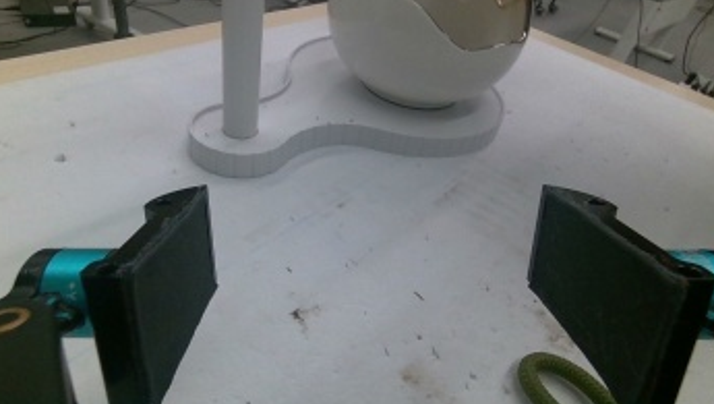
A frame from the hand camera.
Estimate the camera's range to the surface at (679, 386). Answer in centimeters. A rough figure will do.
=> 7 cm
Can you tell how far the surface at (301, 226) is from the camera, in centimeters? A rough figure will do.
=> 22 cm
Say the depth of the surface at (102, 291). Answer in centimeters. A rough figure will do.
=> 7 cm
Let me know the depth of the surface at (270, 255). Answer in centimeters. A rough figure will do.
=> 21 cm
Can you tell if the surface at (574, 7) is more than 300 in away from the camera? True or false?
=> false
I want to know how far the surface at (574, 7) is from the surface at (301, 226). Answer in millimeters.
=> 3902 mm
